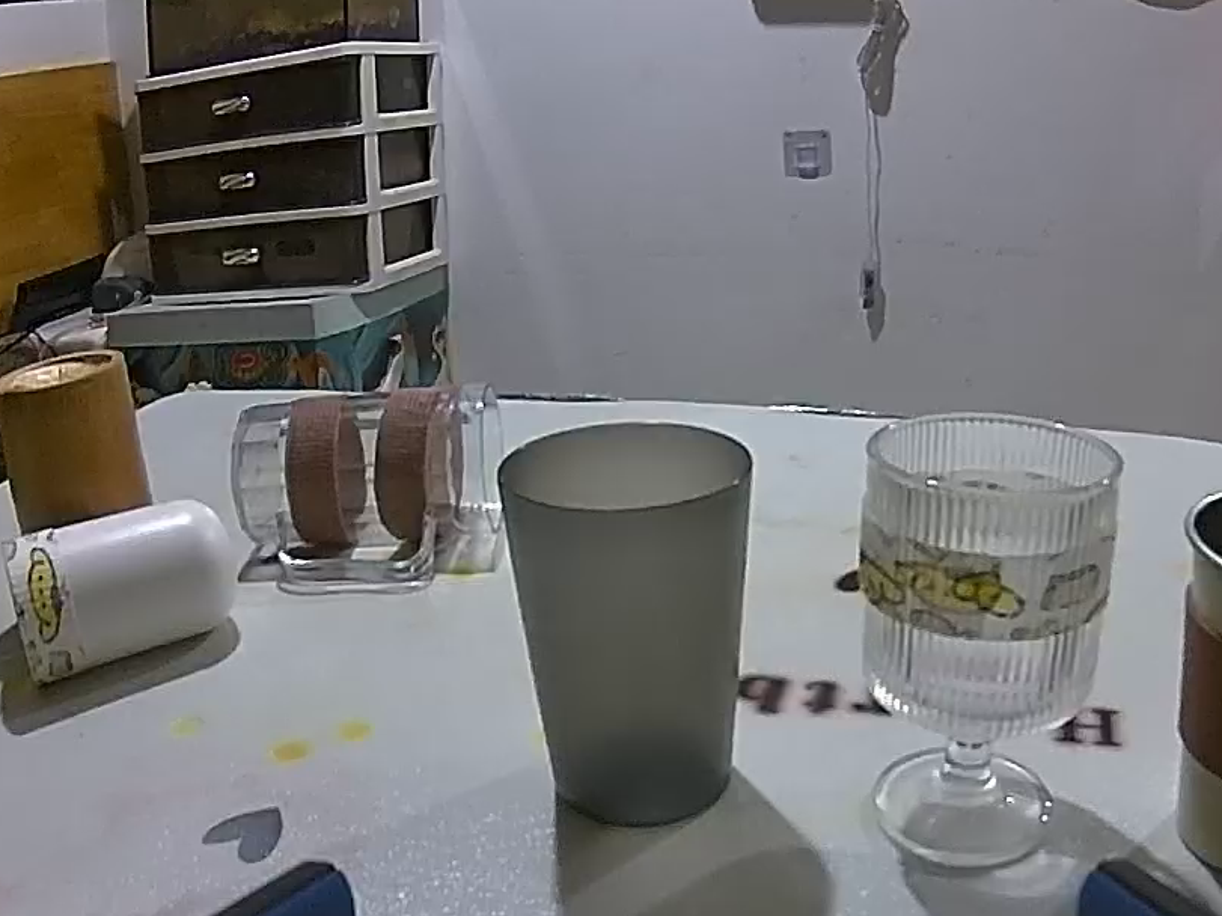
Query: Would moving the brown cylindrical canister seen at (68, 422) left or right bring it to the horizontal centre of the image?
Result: Right
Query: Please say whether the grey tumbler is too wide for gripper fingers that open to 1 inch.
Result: Yes
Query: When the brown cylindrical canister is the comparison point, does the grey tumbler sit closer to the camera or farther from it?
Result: Closer
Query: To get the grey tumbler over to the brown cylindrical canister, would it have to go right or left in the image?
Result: Left
